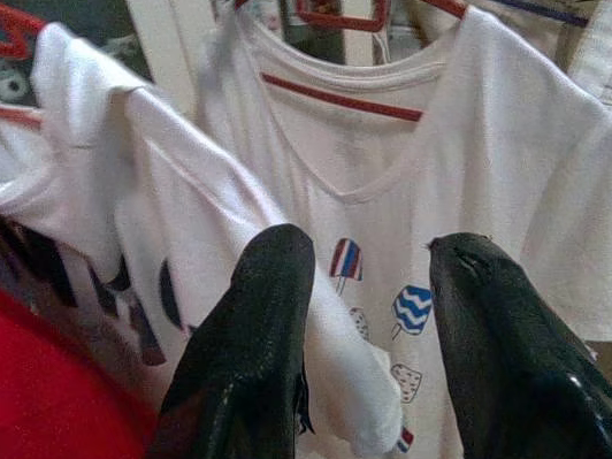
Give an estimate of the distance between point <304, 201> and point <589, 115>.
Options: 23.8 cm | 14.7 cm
23.8 cm
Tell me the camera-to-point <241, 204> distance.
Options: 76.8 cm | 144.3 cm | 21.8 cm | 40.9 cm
21.8 cm
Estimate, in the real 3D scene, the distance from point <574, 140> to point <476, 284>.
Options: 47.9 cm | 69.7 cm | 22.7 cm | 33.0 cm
22.7 cm
